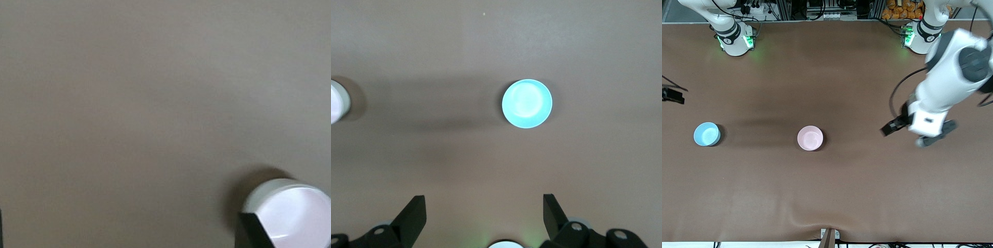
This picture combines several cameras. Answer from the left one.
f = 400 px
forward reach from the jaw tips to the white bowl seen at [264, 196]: 35.1 cm
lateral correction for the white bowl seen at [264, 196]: right
